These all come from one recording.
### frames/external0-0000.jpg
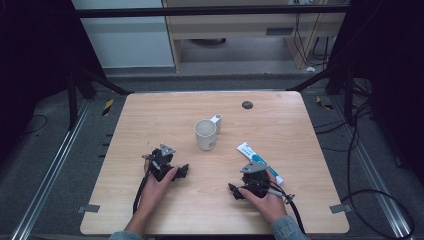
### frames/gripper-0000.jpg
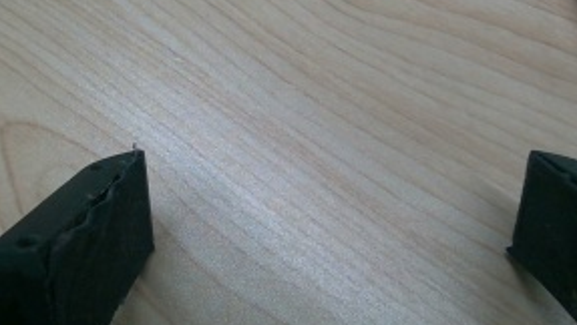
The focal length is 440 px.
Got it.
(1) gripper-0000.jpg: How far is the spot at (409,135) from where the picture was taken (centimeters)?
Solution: 11.1
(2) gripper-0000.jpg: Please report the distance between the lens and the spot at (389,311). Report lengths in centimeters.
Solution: 9.3
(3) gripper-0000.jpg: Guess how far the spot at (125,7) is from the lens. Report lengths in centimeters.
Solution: 13.3
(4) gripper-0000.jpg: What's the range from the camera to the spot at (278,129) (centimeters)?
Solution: 11.3
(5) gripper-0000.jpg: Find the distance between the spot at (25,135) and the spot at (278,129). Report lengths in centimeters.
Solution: 6.5
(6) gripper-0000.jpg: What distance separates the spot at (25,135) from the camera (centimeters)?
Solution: 11.3
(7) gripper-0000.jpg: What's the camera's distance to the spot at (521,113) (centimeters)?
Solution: 11.4
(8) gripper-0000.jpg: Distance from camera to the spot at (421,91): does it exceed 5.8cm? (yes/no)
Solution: yes
